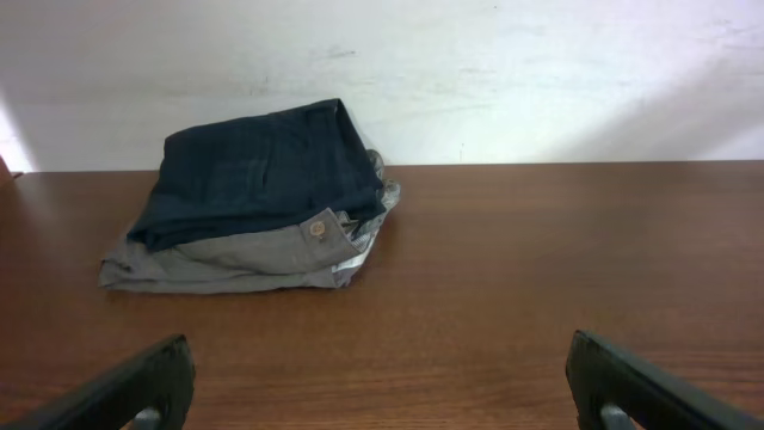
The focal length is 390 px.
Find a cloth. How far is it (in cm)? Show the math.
Location: (256, 171)
Edges: (154, 187), (368, 159)
Apparent size = sqrt((368 - 154)^2 + (187 - 159)^2) = 216 px
Actual size ≈ 24.1 cm
Distance from the camera = focal length * actual size / apparent size = 390 * 24.1 / 216 = 43.5 cm
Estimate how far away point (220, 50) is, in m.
0.538
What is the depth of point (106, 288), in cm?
37.5
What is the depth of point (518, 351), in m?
0.307
